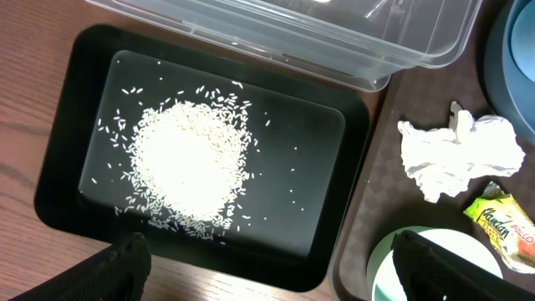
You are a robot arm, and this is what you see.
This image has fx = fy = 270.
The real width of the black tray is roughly 7.8 in.
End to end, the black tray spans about 10.9 in.
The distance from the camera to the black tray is 11.1 in.
